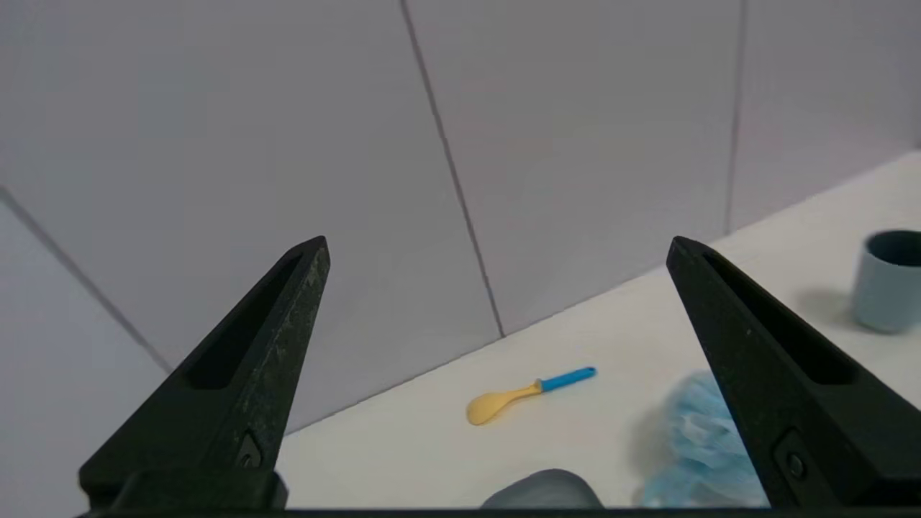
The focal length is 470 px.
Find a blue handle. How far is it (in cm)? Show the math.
Location: (580, 375)
Edge pixels: (540, 386), (596, 371)
Apparent span = sqrt((596 - 540)^2 + (386 - 371)^2) = 58 px
Real span ≈ 7.5 cm
Distance = focal length * real span / apparent span = 470 * 7.5 / 58 = 60.8 cm
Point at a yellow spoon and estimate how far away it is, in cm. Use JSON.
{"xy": [484, 407], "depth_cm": 60.2}
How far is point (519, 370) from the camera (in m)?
0.648
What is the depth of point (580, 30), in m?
0.498
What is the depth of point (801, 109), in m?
0.659
